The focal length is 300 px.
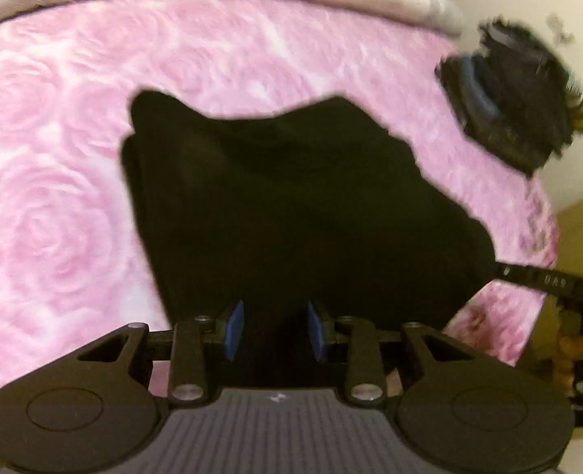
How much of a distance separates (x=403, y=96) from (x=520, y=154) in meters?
0.35

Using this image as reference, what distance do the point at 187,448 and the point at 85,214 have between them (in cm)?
20.9

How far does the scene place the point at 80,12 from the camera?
0.24 m

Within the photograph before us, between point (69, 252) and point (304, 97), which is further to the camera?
point (304, 97)

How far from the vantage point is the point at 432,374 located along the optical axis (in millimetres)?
63

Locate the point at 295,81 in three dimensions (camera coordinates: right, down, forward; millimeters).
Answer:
(6, -192, 340)

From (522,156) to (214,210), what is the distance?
69.6cm

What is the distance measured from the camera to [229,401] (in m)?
0.06

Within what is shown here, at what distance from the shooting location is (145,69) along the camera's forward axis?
26.0 cm

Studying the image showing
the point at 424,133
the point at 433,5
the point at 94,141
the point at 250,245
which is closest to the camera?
the point at 250,245

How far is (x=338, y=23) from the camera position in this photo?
1.496 feet

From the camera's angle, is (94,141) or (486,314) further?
(486,314)

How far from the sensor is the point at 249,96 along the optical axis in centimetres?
30.3

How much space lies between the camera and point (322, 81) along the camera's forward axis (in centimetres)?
36.0

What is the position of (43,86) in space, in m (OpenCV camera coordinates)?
(-0.257, -0.157, 0.204)

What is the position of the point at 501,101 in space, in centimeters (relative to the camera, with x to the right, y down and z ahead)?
(42.2, -26.7, 45.1)

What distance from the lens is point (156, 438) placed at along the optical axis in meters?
0.04

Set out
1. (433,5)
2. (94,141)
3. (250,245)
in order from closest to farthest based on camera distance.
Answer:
(250,245) < (94,141) < (433,5)

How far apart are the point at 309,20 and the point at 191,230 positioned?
457 mm

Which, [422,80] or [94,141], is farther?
[422,80]

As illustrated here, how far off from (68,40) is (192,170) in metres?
0.29

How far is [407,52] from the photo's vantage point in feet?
1.80

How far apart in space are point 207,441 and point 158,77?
325mm
